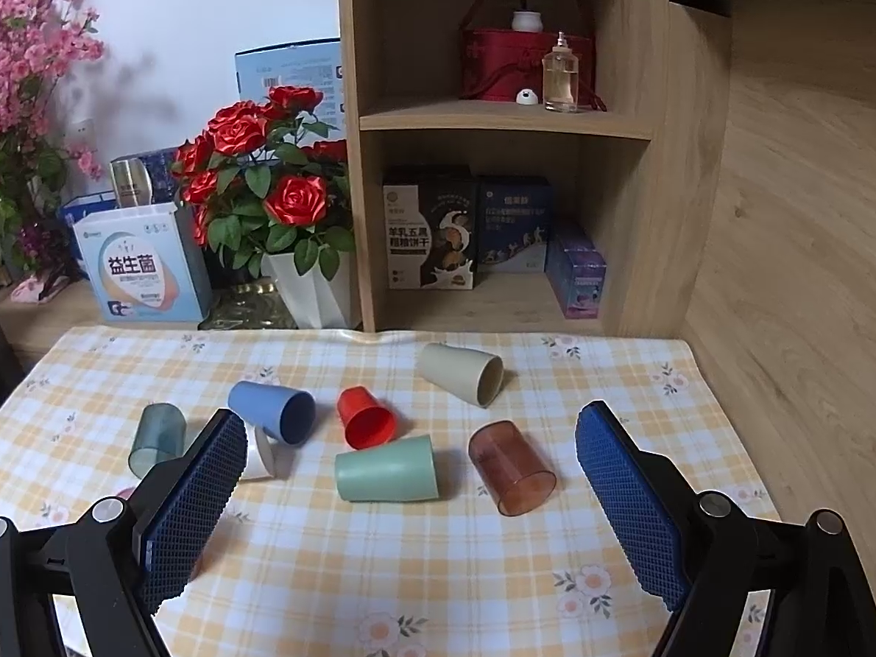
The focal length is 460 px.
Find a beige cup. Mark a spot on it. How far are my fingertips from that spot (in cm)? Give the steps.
Where the fingertips would meet: pixel (410, 421), depth: about 12.9 cm
Beige cup: pixel (465, 372), depth: about 58.1 cm
Forward = object depth - fingertip depth = 58.1 - 12.9 = 45.2 cm
Right of the fingertips: about 7.6 cm
Down from the fingertips: about 6.3 cm
Total distance = sqrt(forward^2 + right^2 + down^2) = sqrt(45.2^2 + 7.6^2 + 6.3^2) = 46.3 cm
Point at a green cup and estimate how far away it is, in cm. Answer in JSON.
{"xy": [396, 472], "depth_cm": 44.4}
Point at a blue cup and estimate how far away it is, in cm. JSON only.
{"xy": [285, 412], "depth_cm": 53.7}
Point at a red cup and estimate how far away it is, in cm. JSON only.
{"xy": [371, 425], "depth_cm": 54.5}
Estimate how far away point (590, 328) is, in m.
0.789
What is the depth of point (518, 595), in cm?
36.1
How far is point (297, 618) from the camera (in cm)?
34.5
